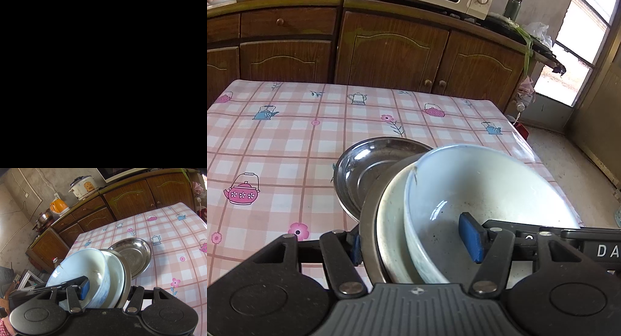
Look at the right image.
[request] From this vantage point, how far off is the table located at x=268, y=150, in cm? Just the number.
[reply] 36.3
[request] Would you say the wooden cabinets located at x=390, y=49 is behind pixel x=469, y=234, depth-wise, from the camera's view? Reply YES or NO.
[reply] YES
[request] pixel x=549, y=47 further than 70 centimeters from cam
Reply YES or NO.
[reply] YES
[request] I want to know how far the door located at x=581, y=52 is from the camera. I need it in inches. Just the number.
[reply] 57.9
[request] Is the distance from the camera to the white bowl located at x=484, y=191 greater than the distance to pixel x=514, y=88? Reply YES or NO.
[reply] NO
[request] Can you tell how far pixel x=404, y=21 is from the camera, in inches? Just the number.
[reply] 25.3
